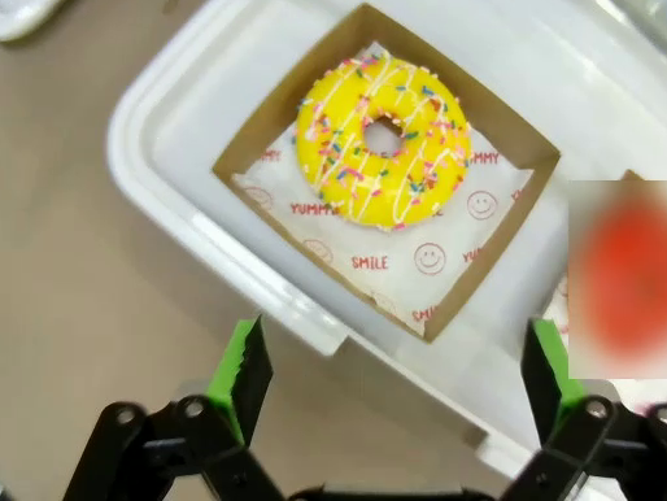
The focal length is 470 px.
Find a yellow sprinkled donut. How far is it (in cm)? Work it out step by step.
Location: (375, 190)
Opposite edges: (313, 87), (452, 194)
Apparent size = √((452 − 313)² + (194 − 87)²) = 175 px
Real size ≈ 9.0 cm
Distance from the camera = focal length × real size ÷ apparent size = 470 × 9.0 ÷ 175 = 24.2 cm
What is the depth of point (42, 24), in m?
0.255
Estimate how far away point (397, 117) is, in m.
0.241
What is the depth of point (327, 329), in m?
0.230
